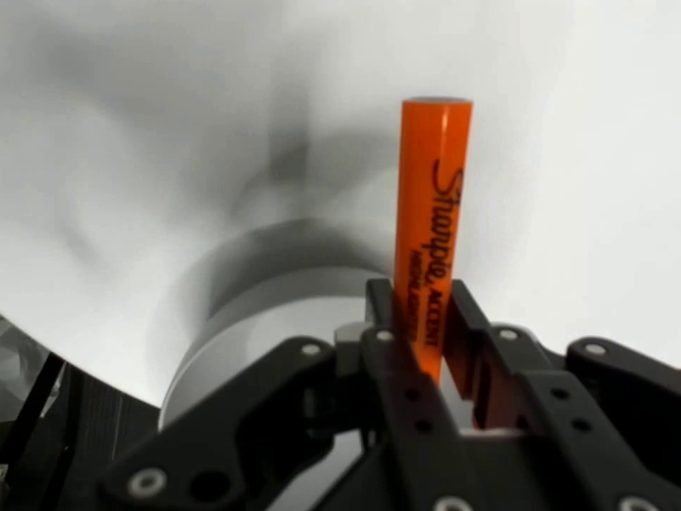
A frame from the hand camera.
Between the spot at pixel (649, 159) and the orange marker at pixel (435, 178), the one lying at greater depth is the spot at pixel (649, 159).
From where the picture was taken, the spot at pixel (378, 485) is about 8 centimeters away.
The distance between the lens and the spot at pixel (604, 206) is 30 centimeters.
